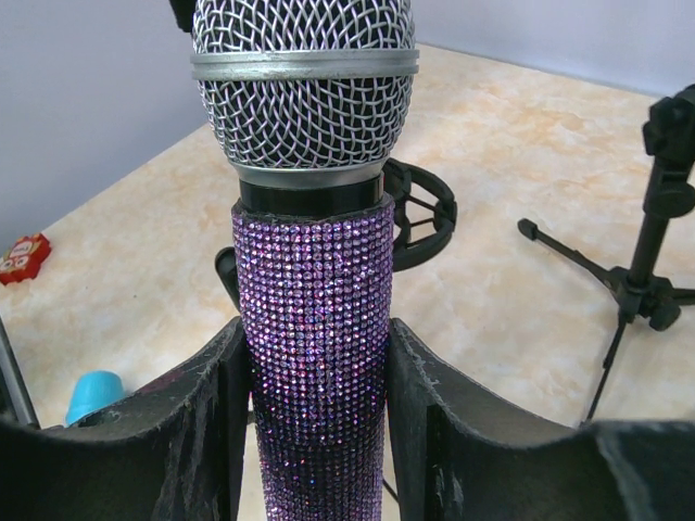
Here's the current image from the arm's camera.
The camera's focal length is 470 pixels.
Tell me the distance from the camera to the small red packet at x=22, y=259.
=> ~58.0 centimetres
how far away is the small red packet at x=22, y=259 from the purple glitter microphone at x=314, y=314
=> ~62.4 centimetres
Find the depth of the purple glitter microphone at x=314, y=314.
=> ~10.7 centimetres
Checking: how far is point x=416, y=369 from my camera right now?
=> ~10.2 centimetres
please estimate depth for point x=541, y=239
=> ~43.2 centimetres
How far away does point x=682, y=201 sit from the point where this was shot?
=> ~25.0 centimetres
